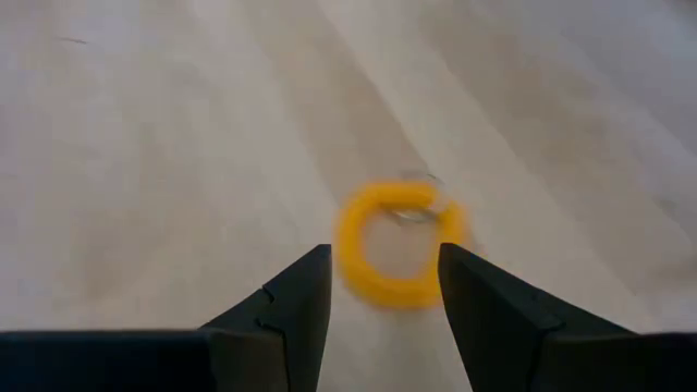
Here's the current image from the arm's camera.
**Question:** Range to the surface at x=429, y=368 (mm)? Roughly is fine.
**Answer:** 119 millimeters

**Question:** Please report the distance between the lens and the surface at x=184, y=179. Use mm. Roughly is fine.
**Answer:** 145 millimeters

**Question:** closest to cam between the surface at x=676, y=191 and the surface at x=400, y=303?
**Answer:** The surface at x=400, y=303

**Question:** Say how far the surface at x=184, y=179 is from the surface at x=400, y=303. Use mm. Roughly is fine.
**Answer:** 99 millimeters

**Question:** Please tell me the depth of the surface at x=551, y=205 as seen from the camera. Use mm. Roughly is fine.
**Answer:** 158 millimeters

